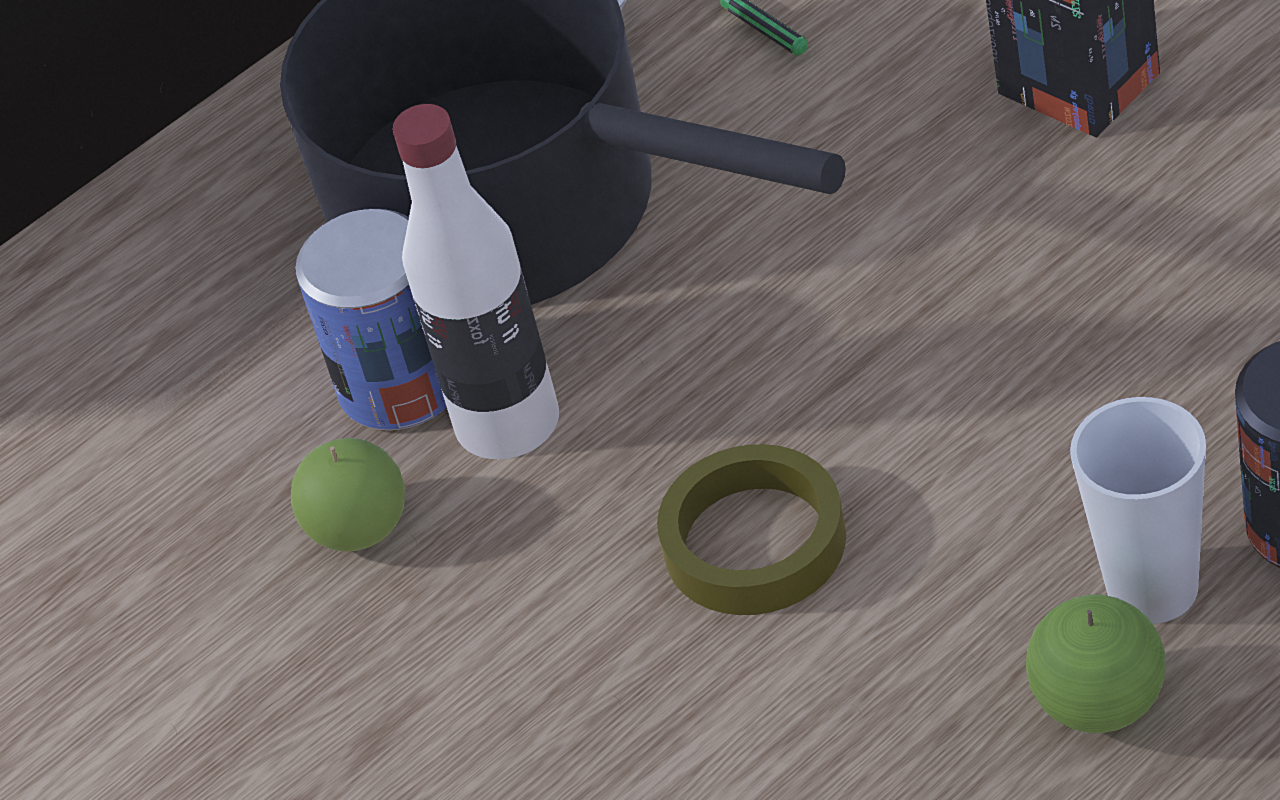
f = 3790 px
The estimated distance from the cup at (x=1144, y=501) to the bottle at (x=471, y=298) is 38 cm.
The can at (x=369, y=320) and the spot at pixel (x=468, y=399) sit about 7 cm from each other.
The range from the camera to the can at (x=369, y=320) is 206 cm.
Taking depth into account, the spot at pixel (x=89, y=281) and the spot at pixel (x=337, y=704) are 38 cm apart.
